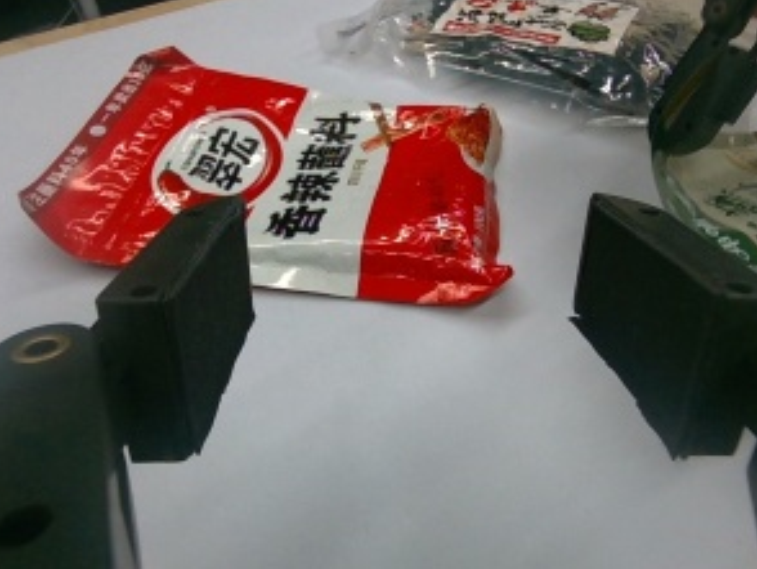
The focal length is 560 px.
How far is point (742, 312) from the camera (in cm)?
7.3
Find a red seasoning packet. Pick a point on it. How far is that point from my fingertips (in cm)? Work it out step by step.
Where the fingertips would meet: pixel (405, 236), depth ~ 10.8 cm
Red seasoning packet: pixel (359, 176), depth ~ 28.0 cm
Ahead = object depth - fingertip depth = 28.0 - 10.8 = 17.2 cm
Right of the fingertips ~ -1.5 cm
Down from the fingertips ~ -3.8 cm
Total distance = sqrt(ahead**2 + right**2 + down**2) = sqrt(17.2**2 + (-1.5)**2 + (-3.8)**2) = 17.7 cm
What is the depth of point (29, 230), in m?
0.27
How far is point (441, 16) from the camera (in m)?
0.39
